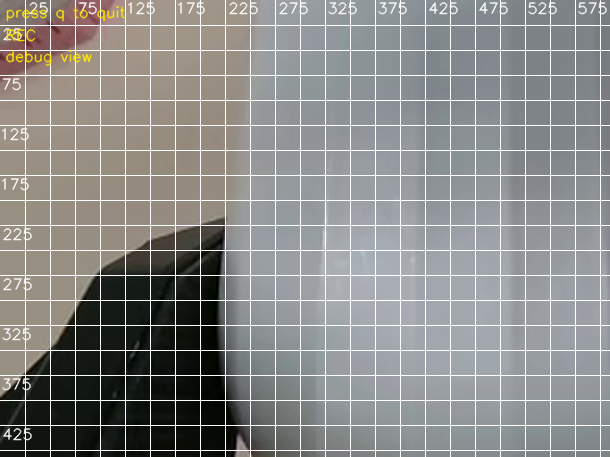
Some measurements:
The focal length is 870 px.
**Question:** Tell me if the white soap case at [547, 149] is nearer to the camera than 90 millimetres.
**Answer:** yep

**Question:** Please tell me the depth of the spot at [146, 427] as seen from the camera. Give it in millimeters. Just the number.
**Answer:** 72

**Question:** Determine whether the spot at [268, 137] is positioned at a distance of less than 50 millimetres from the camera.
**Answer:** nope

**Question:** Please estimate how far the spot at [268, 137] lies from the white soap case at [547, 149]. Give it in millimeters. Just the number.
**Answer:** 26

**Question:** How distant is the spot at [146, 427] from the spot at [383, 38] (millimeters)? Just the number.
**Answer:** 40

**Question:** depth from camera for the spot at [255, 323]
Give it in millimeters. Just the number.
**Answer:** 78

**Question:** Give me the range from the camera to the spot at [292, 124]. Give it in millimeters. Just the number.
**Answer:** 83

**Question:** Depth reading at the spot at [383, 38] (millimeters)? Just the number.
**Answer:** 82

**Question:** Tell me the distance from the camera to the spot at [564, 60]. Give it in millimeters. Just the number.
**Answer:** 76

